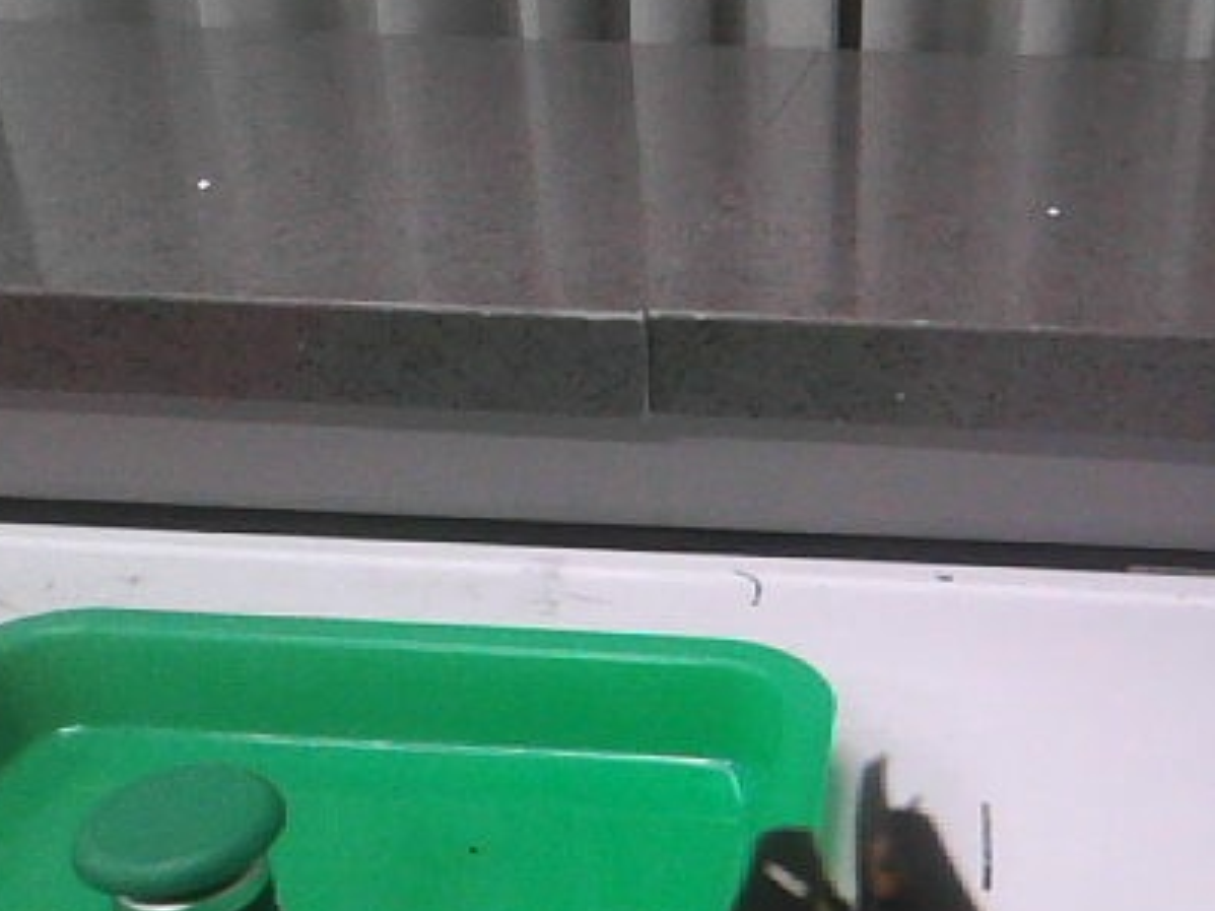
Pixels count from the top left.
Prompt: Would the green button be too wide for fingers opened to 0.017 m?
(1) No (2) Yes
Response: (2)

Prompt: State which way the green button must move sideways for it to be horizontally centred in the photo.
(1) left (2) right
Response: (2)

